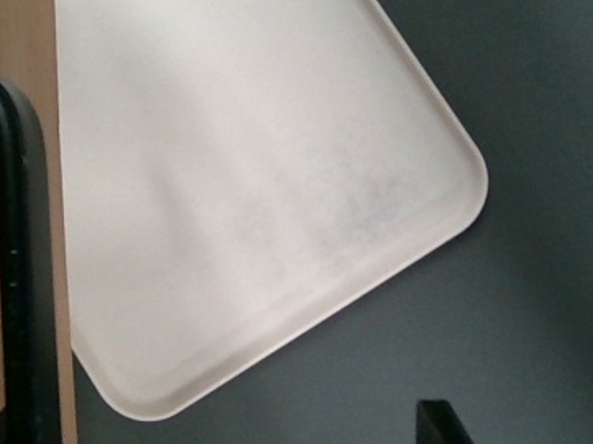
Is the handle @ (27, 294) more in the foreground than the point at (546, 167)?
Answer:
yes
Using depth, how far is the handle @ (27, 294) from the point at (570, 326)? [inches] Roughly is fine. Just the number.
Answer:
13
Estimate the camera's range to the point at (588, 362). [inches] Roughly is fine. Just the number.
Answer:
15
quick q: the point at (526, 53) under 30in from the cam?
Answer:
yes
What is the depth value of the point at (339, 413)? [inches] Roughly is fine. Just the number.
Answer:
15
